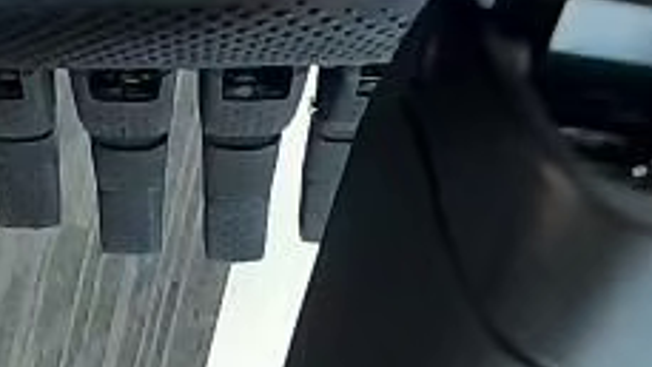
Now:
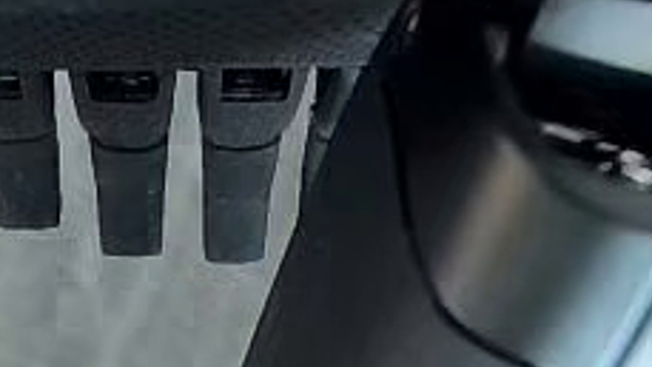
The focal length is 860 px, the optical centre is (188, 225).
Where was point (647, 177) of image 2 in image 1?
on the gripper
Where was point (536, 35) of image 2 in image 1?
on the gripper
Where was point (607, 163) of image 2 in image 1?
on the gripper
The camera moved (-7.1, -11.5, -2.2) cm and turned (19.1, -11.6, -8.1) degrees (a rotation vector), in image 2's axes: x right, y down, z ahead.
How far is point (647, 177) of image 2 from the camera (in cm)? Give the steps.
Same point in image 1: it moves with the camera, so can't triangulate
Estimated depth ≈ 6.0 cm
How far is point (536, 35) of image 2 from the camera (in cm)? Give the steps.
Same point in image 1: it moves with the camera, so can't triangulate
Estimated depth ≈ 5.8 cm
